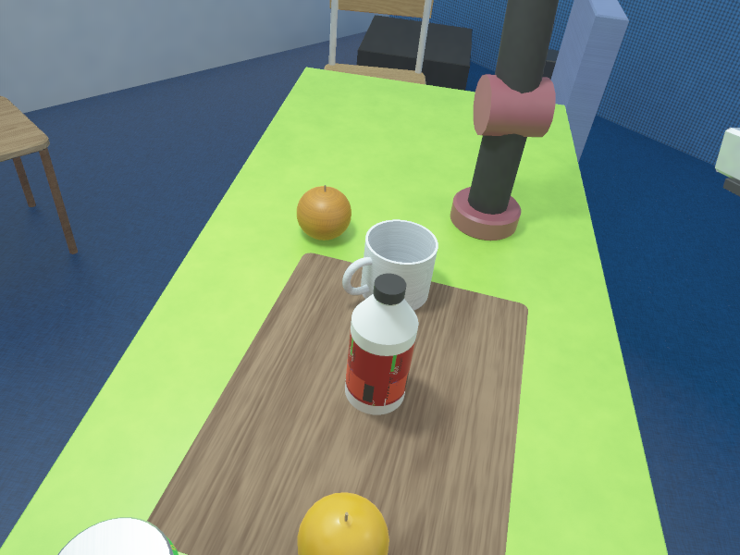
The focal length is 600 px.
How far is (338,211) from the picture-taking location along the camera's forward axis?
2.653 ft

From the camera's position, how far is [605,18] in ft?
4.621

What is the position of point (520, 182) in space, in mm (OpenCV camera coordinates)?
(257, -162, 1023)

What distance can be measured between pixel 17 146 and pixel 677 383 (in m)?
2.268

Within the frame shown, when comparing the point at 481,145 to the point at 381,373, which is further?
the point at 481,145

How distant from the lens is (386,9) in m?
2.458

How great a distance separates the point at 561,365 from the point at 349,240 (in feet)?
1.100

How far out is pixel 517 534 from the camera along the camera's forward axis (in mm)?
545

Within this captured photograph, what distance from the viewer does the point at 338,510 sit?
0.475 meters

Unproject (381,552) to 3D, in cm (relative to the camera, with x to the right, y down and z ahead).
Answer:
(0.9, 21.7, 47.0)

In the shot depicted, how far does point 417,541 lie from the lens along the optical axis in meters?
0.531

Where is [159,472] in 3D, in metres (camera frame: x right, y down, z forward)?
(-0.197, 0.183, 0.560)

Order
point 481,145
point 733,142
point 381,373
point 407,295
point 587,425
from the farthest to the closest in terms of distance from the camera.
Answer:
1. point 481,145
2. point 407,295
3. point 587,425
4. point 381,373
5. point 733,142

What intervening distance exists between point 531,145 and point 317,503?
0.849 metres

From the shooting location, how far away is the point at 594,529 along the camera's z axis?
555mm

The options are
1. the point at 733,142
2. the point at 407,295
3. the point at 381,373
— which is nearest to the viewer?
the point at 733,142

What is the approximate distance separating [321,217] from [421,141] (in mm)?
380

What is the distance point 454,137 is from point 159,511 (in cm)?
83.8

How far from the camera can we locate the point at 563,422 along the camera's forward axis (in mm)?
646

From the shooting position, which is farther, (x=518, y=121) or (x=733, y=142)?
(x=518, y=121)

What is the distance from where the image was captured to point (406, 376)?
2.021ft

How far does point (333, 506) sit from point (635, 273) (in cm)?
224.4
